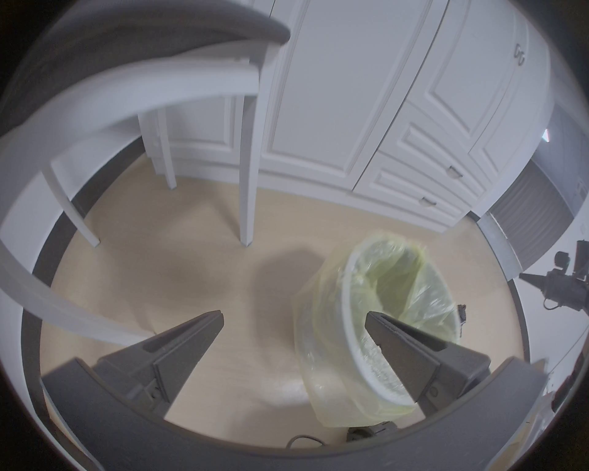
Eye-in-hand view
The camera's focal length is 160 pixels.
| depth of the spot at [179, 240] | 38.0 cm |
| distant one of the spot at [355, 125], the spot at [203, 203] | The spot at [203, 203] |
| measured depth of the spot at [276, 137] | 42.7 cm |
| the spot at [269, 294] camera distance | 36.7 cm |
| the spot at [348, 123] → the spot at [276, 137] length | 21.6 cm |
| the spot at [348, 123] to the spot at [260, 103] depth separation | 21.4 cm |
